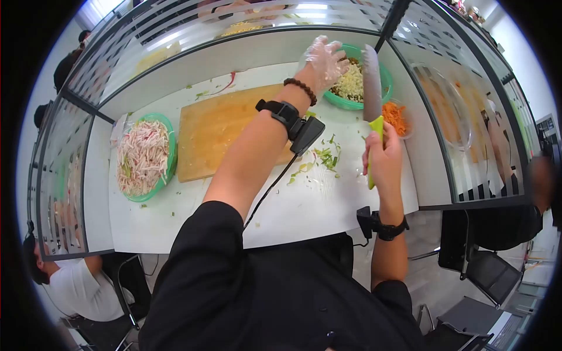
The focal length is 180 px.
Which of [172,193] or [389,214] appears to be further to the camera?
[172,193]

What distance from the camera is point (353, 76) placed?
392 millimetres

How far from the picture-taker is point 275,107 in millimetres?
264

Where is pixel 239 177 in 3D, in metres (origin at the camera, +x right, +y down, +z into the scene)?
(-0.070, -0.011, 0.241)

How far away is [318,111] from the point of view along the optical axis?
1.402ft

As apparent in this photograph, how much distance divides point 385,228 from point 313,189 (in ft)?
0.600

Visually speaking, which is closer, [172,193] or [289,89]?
[289,89]

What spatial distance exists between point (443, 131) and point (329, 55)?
0.302m

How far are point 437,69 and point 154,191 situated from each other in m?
0.713

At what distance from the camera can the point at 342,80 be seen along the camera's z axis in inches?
15.42

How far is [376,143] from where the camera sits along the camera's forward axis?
0.273 metres

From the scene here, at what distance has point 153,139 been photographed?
0.308 meters

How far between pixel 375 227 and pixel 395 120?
0.265 meters

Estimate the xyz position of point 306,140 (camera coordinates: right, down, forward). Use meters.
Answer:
(0.025, -0.075, 0.288)

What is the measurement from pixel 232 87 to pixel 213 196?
37.4 cm

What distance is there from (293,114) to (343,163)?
0.657 feet

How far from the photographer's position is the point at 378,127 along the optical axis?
11.05 inches

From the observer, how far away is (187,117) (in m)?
0.410

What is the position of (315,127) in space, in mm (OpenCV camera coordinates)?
(40, -97, 286)

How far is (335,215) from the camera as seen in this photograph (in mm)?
408
